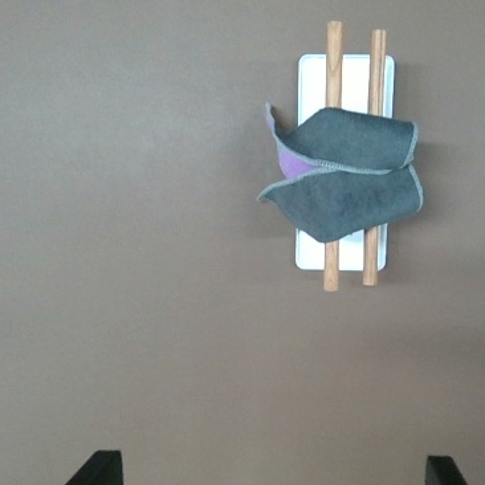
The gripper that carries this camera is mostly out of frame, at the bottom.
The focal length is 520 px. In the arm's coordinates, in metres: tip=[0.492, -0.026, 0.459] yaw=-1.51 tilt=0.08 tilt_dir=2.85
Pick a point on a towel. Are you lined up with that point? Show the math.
Towel: at (346, 178)
Where the gripper would land: (310, 276)
Gap right in the image ≈ 0.039 m
Gap up in the image ≈ 0.110 m
Image right, in the arm's axes = (cos(yaw), sin(yaw)) = (cos(-1.51), sin(-1.51)) = (0.061, -0.998)
Image up, in the arm's axes = (-sin(yaw), cos(yaw)) = (0.998, 0.061)
Move = gap right × image right + gap up × image up = 0.039 × (0.061, -0.998) + 0.110 × (0.998, 0.061) = (0.112, -0.032) m
Target = tip + move = (0.492, -0.026) + (0.112, -0.032) = (0.604, -0.058) m
Length of the move = √(0.112² + (-0.032)²) = 0.116 m
Lined up (within 0.02 m)? 0.116 ≥ 0.02, so no
